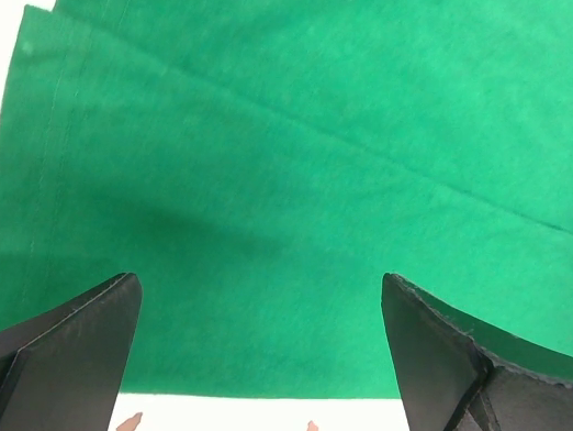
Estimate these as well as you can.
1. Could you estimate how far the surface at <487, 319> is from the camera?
27 cm
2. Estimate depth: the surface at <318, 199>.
20 cm
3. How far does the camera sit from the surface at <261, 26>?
17 cm
